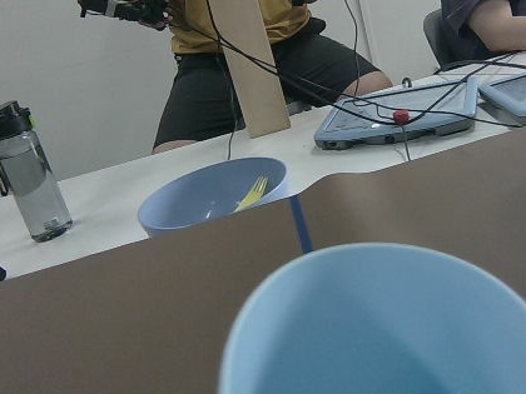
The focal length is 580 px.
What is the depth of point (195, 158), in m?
1.197
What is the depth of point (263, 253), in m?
0.549
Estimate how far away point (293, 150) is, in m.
1.100
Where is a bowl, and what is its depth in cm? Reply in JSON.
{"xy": [203, 195], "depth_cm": 81.5}
